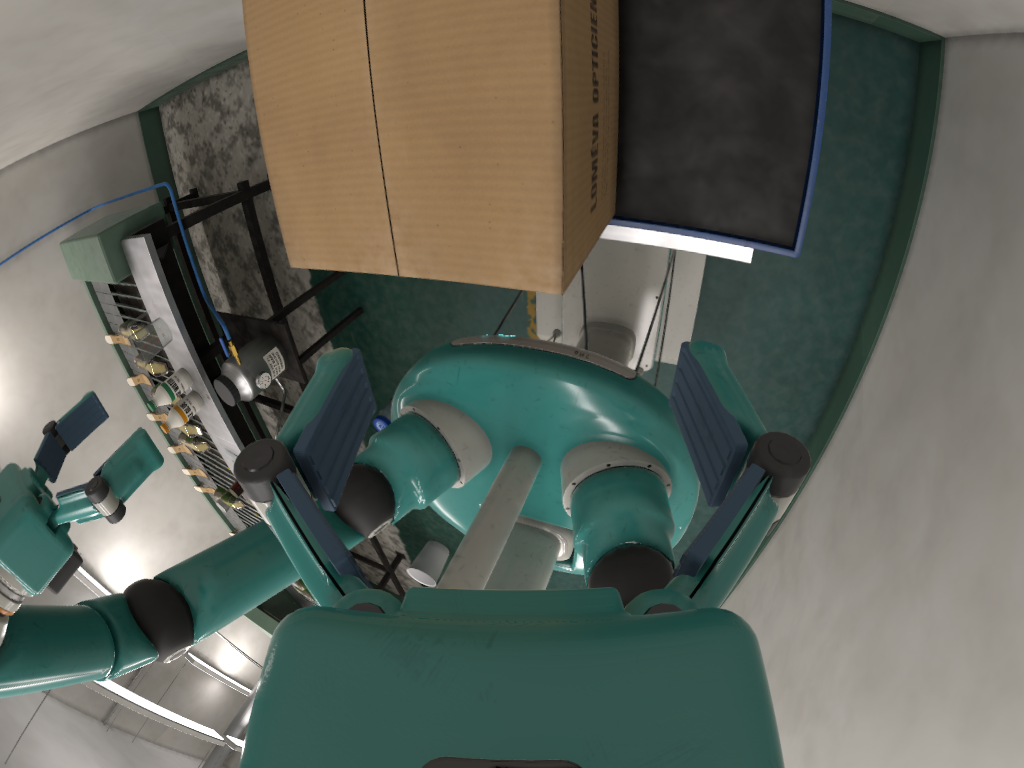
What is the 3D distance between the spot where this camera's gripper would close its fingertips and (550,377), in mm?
438

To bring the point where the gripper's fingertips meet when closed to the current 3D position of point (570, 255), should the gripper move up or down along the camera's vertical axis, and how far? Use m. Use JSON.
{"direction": "up", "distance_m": 0.091}

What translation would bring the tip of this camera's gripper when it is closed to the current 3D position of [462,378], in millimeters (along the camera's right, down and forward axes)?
(-72, -5, 486)

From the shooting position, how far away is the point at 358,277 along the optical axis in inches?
72.28

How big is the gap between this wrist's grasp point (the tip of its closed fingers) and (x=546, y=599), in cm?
8.5

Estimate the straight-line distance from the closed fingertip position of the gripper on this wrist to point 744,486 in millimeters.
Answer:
75

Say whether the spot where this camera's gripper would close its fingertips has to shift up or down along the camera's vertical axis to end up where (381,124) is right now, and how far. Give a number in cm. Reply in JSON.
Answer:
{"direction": "up", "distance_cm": 18.5}

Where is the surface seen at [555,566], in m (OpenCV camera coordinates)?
(0.087, 0.366, 0.843)

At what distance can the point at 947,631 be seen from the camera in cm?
43.8

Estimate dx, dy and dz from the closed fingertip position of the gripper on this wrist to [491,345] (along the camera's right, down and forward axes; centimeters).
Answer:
(-3.1, -5.1, 48.3)

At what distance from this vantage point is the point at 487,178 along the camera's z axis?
0.279 metres

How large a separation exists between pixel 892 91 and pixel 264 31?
1424 mm

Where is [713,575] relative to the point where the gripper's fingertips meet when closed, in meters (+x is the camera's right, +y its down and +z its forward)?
(0.035, 0.039, -0.064)

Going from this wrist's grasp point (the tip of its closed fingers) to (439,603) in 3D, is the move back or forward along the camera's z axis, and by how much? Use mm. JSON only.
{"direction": "back", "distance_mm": 78}

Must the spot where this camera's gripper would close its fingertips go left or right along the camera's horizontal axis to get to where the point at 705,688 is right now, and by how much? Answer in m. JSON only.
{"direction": "right", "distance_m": 0.021}

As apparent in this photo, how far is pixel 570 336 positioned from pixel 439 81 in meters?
1.147

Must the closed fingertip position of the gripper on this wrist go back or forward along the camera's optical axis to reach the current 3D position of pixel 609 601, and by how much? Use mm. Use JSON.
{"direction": "back", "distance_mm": 79}

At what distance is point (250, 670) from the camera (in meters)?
3.019

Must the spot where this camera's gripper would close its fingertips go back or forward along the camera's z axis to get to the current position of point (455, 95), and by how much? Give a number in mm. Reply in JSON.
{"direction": "forward", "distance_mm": 112}

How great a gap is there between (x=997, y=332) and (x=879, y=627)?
27.01 inches
